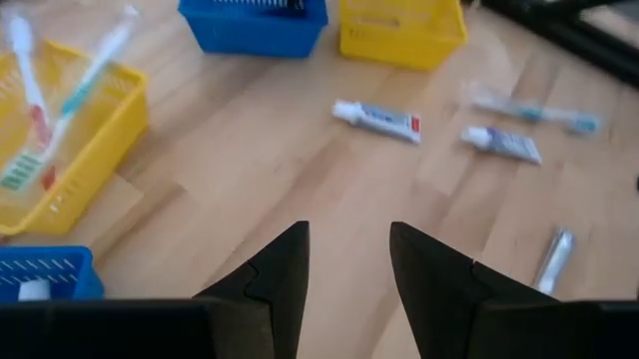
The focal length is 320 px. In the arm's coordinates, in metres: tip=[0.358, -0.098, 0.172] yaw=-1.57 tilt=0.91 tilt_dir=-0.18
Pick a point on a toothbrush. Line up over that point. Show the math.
Toothbrush: at (27, 165)
Where the gripper would land: (287, 317)
Offset right in the picture: about -0.204 m
Offset up in the picture: about 0.095 m
Picture right, in the arm's axes = (cos(yaw), sin(yaw)) = (cos(-1.57), sin(-1.57)) = (0.001, -1.000)
Picture up, in the arm's axes = (-sin(yaw), cos(yaw)) = (1.000, 0.001)
Move = offset right * picture right + offset up * picture up = -0.204 * (0.001, -1.000) + 0.095 * (1.000, 0.001) = (0.095, 0.204) m
New position = tip + move = (0.358, -0.098) + (0.095, 0.204) = (0.453, 0.106) m
Length of the move = sqrt(0.095^2 + 0.204^2) = 0.225 m
Lined up to begin with (within 0.02 m)? 0.225 >= 0.02, so no
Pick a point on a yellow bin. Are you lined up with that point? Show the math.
Yellow bin: at (404, 33)
Where the gripper would land: (287, 317)
Offset right in the picture: about 0.109 m
Offset up in the picture: about 0.293 m
Picture right, in the arm's axes = (cos(yaw), sin(yaw)) = (cos(-1.57), sin(-1.57)) = (0.001, -1.000)
Picture up, in the arm's axes = (-sin(yaw), cos(yaw)) = (1.000, 0.001)
Move = offset right * picture right + offset up * picture up = 0.109 * (0.001, -1.000) + 0.293 * (1.000, 0.001) = (0.293, -0.109) m
New position = tip + move = (0.358, -0.098) + (0.293, -0.109) = (0.651, -0.207) m
Length of the move = sqrt(0.293^2 + (-0.109)^2) = 0.313 m
Lined up (within 0.02 m)? 0.313 >= 0.02, so no
